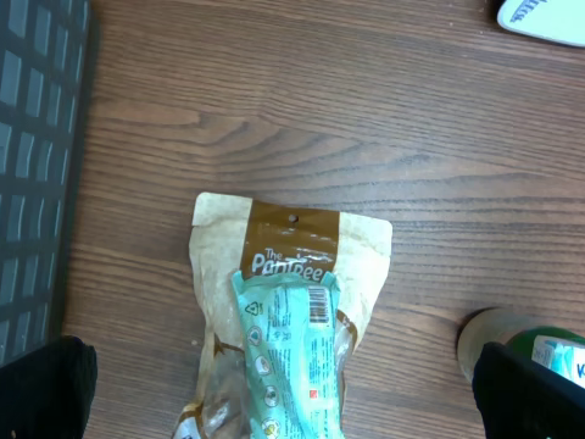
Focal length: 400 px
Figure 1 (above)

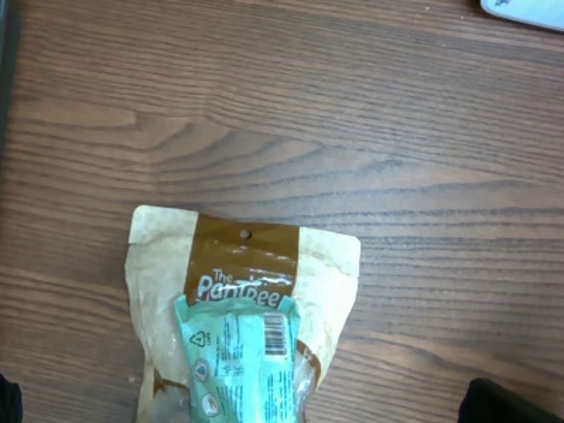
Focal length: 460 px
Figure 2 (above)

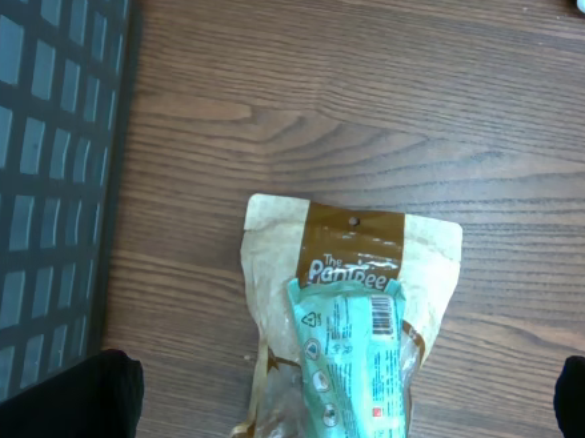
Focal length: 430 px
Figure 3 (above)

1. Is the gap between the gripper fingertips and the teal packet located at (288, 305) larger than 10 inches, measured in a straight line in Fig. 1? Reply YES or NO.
NO
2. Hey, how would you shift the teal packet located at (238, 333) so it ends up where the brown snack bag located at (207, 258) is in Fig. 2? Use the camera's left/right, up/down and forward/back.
0.8 inches to the left, 1.7 inches up, 1.0 inches forward
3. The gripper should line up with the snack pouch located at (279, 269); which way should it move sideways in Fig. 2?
right
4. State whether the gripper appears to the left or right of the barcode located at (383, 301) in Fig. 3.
left
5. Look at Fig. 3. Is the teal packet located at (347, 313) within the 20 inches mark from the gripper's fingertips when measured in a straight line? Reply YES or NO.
YES
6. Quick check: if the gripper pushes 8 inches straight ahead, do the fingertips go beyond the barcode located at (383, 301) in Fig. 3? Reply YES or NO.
YES
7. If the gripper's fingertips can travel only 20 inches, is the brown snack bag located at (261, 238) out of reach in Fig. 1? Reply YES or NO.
NO
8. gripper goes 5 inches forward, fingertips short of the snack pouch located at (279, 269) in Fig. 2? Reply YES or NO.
YES
